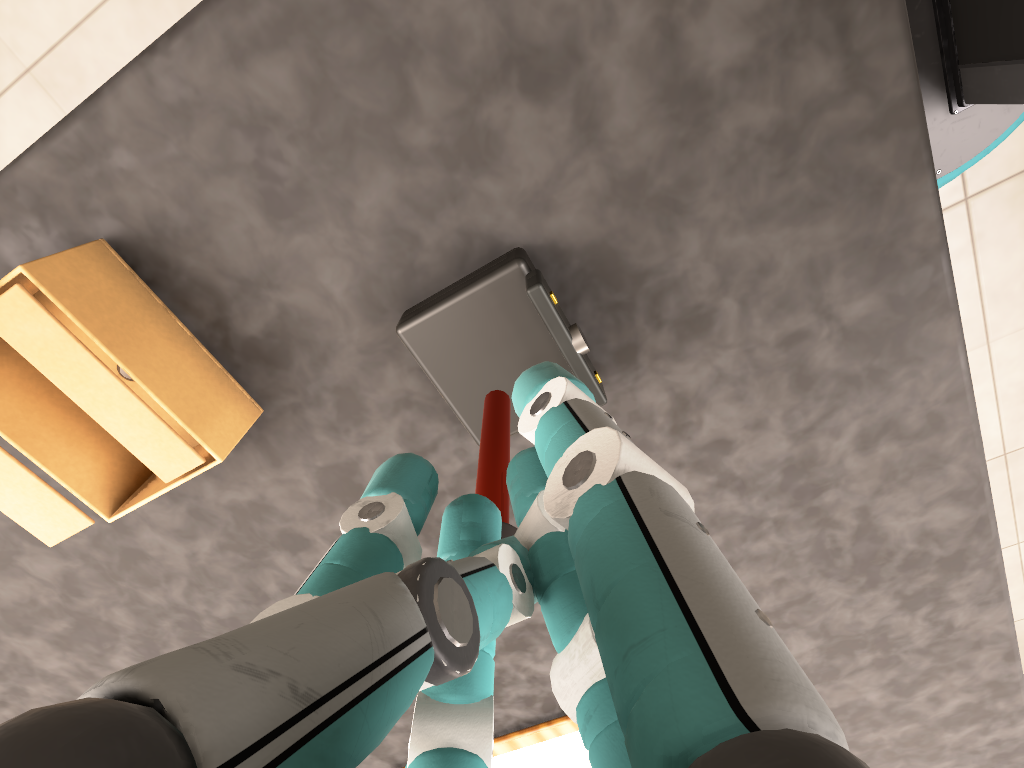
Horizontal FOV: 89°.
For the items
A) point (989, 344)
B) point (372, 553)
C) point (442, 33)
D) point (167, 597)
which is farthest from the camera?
point (989, 344)

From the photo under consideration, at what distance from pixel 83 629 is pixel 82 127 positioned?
27.82 inches

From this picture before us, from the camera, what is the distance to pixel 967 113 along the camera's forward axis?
84.7 centimetres

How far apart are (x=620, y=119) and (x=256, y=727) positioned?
0.49 meters

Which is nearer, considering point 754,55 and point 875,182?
point 754,55

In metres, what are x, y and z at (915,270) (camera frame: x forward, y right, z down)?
(0.503, 0.390, -0.110)

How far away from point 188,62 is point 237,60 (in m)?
0.04

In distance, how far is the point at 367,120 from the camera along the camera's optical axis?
1.454 feet

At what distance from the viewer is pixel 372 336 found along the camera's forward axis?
1.765ft

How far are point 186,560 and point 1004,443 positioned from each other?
198.2 cm

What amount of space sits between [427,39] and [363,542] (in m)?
0.43

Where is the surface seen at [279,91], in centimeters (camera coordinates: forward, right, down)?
(43.3, -19.4, -24.4)

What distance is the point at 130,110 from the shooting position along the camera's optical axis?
44.0 centimetres

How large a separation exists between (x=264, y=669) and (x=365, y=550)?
6.9 centimetres

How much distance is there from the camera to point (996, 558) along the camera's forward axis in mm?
686

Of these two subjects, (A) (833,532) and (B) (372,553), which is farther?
(A) (833,532)

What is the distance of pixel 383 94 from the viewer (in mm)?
434

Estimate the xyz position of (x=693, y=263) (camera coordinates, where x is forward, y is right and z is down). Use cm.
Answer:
(50.1, 17.5, -11.6)

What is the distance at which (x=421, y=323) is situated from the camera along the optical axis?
47.7 cm

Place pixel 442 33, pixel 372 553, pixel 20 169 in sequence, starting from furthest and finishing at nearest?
pixel 20 169 → pixel 442 33 → pixel 372 553

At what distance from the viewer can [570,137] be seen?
1.473 feet

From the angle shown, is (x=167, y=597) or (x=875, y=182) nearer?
(x=875, y=182)

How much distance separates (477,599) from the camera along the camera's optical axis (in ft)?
0.30
